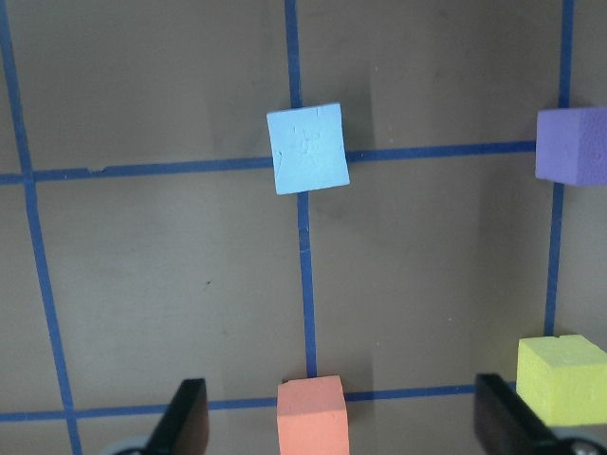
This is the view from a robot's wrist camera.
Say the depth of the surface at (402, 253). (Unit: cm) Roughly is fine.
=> Roughly 42cm from the viewpoint.
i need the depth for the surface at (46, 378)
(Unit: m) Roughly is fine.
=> About 0.43m.
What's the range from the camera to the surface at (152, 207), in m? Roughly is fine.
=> It's roughly 0.40m from the lens.
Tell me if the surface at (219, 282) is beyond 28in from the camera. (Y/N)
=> N.
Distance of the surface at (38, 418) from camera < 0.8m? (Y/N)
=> Y.
